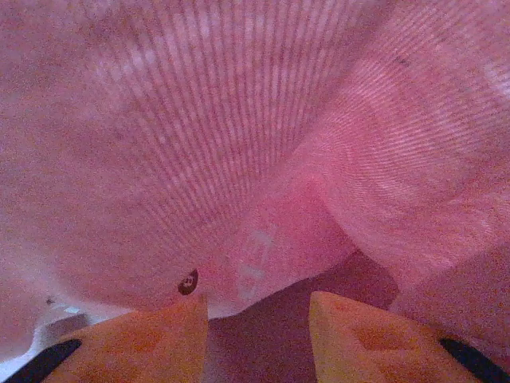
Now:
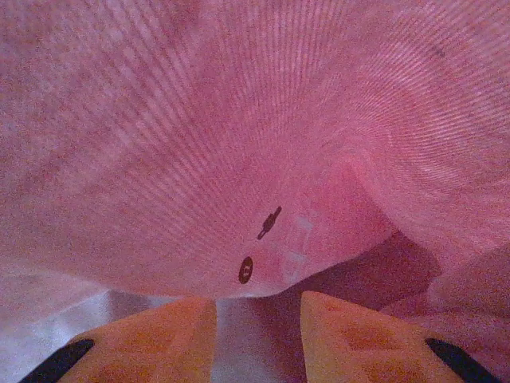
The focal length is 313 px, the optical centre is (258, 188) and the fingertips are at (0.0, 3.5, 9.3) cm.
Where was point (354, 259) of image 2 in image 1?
[314, 276]
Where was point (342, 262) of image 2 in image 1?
[303, 279]
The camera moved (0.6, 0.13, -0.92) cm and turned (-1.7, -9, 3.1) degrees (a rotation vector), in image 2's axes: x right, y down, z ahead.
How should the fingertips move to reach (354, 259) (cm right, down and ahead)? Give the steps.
Match in image 1: (314, 276)
Lens distortion: small
Without the rotation = (314, 276) rotated by (1.7, 9, -3.1) degrees = (371, 265)
Disparity in x = 371 − 354 = 17 px
Pixels from centre = 371 − 258 = 113 px
Depth = (focal length × move right − pixels from centre × move ahead) ÷ disparity = (313 × 0.6 − 113 × (-0.92)) ÷ 17 = (187.8 − (-103.96)) ÷ 17 = 291.76 ÷ 17 = 17.2 cm
Right of the camera = (x − centre x) × depth ÷ focal length = (354 − 258) × 17.2 ÷ 313 = 5.3 cm
Down from the camera = (y − centre y) × depth ÷ focal length = (259 − 188) × 17.2 ÷ 313 = 3.9 cm
From the fingertips = (right, down, depth) − fingertips = (5.3, 3.9, 17.2) − (0.0, 3.5, 9.3) = (5.3, 0.4, 7.9) cm
Between the fingers? no
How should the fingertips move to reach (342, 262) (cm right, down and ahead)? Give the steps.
Match in image 1: (303, 279)
Lens distortion: small
Without the rotation = (303, 279) rotated by (1.7, 9, -3.1) degrees = (359, 268)
Disparity in x = 359 − 342 = 17 px
Pixels from centre = 359 − 258 = 101 px
Depth = (focal length × move right − pixels from centre × move ahead) ÷ disparity = (313 × 0.6 − 101 × (-0.92)) ÷ 17 = (187.8 − (-92.92)) ÷ 17 = 280.72 ÷ 17 = 16.5 cm
Right of the camera = (x − centre x) × depth ÷ focal length = (342 − 258) × 16.5 ÷ 313 = 4.4 cm
Down from the camera = (y − centre y) × depth ÷ focal length = (262 − 188) × 16.5 ÷ 313 = 3.9 cm
From the fingertips = (right, down, depth) − fingertips = (4.4, 3.9, 16.5) − (0.0, 3.5, 9.3) = (4.4, 0.4, 7.2) cm
Between the fingers? no
